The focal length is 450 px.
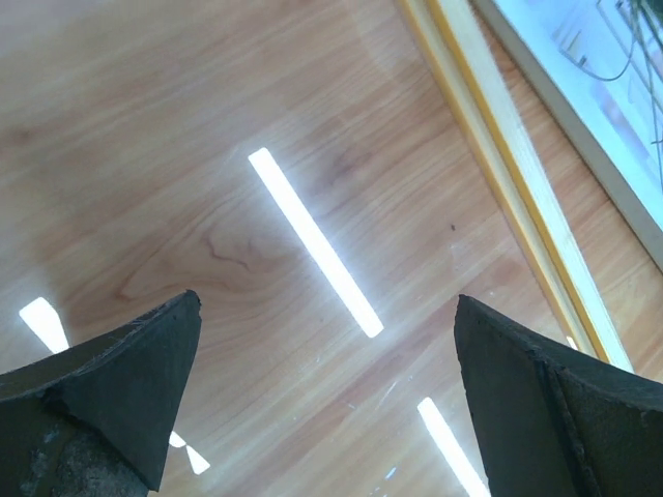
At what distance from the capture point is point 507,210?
0.829ft

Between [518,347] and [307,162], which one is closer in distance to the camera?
[518,347]

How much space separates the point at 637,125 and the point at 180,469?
33.1 centimetres

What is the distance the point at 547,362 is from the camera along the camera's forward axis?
91mm

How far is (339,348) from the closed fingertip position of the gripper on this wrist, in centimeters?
7.9

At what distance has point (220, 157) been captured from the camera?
0.188 metres

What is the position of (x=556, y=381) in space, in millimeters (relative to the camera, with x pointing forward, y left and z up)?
(85, -43, -25)

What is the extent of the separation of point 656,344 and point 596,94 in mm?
192

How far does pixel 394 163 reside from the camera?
223mm

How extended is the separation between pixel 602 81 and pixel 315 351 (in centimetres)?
23.5

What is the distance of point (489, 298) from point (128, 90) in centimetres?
21.0

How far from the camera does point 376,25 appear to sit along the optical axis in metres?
0.211

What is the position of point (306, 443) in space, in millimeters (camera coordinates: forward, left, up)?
(220, 13, -97)

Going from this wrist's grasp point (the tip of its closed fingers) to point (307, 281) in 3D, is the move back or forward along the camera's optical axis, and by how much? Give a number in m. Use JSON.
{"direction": "forward", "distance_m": 0.062}

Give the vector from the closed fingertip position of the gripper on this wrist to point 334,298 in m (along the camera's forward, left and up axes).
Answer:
(0.068, -0.003, -0.006)

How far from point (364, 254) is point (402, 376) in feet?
0.234

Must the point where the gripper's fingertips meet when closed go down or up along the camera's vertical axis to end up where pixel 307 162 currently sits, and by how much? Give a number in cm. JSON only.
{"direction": "up", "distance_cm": 5.8}

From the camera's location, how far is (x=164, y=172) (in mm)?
180

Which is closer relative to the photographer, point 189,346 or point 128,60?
point 189,346

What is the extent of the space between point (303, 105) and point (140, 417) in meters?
0.146

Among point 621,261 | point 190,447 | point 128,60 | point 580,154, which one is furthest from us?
point 621,261

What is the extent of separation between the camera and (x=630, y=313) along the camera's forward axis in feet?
1.024

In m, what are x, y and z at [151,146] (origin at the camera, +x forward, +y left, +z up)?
(0.177, 0.071, 0.041)

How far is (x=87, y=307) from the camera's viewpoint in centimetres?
17.4

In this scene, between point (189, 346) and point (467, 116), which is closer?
point (189, 346)

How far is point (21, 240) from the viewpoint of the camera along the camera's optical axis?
0.534 ft

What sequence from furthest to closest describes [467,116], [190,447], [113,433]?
[467,116]
[190,447]
[113,433]
